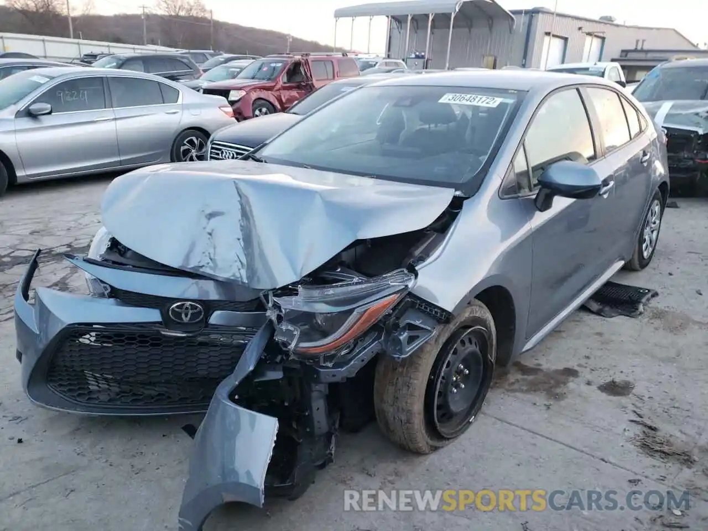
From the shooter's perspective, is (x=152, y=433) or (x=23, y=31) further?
(x=23, y=31)

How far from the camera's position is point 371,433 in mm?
2865

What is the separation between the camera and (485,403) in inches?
123

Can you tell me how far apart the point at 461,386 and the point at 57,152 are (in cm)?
653

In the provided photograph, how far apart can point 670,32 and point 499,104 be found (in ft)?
168

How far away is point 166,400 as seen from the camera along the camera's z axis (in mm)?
2543

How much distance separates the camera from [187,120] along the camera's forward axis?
863cm

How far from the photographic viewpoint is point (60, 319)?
8.05ft

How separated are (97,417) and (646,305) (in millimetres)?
3853

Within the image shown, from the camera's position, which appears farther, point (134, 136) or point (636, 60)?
point (636, 60)

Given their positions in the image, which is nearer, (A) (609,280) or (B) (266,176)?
(B) (266,176)

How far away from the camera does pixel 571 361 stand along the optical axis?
11.8 ft

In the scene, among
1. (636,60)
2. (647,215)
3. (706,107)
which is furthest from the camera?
(636,60)

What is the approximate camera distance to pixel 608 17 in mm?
37500

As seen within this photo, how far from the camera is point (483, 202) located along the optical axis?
2.68 metres

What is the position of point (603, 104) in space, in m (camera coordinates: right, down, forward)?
(1.70, -1.10, 3.93)

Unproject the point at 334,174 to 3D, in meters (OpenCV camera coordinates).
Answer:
(-0.10, -0.48, 3.02)

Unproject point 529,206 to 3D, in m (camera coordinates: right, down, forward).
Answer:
(0.88, -0.30, 2.90)

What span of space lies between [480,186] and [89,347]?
6.23 feet

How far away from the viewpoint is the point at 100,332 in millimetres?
2449

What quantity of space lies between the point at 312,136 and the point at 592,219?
1.80 meters

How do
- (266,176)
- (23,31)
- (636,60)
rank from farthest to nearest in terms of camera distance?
(23,31)
(636,60)
(266,176)

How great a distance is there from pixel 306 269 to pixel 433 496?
1.12 m
